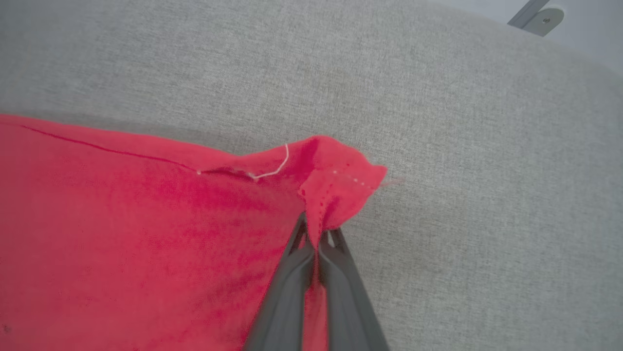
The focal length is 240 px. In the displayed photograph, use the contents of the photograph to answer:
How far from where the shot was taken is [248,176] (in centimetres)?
13.0

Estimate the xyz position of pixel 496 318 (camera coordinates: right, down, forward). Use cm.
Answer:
(11.6, 8.9, 14.4)

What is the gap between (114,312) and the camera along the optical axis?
11.4cm

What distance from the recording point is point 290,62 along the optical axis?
168 mm

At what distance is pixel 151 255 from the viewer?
12.4cm

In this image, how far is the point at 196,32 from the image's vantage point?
0.551 ft

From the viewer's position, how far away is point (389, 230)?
0.149m

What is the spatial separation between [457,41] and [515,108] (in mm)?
70

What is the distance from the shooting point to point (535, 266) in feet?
0.502

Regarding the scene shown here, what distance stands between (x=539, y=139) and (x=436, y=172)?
0.094m

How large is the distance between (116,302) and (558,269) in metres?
0.267

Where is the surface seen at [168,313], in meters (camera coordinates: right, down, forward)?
(-0.071, 0.069, 0.118)

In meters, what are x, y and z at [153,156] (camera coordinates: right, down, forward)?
(-0.087, -0.011, 0.131)

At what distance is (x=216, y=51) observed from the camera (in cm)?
16.5

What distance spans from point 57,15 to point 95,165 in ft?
0.456

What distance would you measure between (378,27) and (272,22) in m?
0.082

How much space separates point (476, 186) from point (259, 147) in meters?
0.147

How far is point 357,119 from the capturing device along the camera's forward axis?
0.163 metres

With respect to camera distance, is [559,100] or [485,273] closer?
[485,273]

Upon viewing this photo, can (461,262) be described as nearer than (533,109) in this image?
Yes

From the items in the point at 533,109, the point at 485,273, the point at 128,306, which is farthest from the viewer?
the point at 533,109

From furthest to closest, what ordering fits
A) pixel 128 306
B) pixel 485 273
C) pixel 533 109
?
pixel 533 109 > pixel 485 273 > pixel 128 306

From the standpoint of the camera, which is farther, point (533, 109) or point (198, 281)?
point (533, 109)
